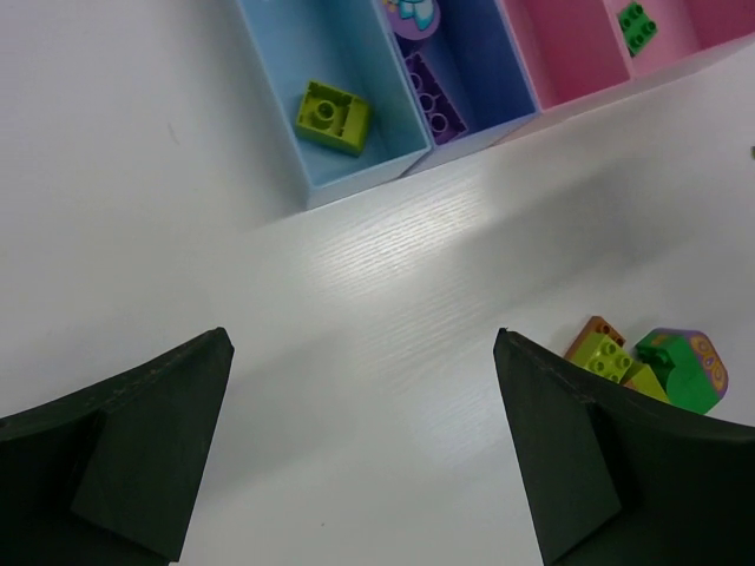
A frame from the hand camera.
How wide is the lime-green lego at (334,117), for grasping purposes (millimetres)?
approximately 46 mm
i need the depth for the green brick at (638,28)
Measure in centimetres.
approximately 36 cm
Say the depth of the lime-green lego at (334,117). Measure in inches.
approximately 12 in
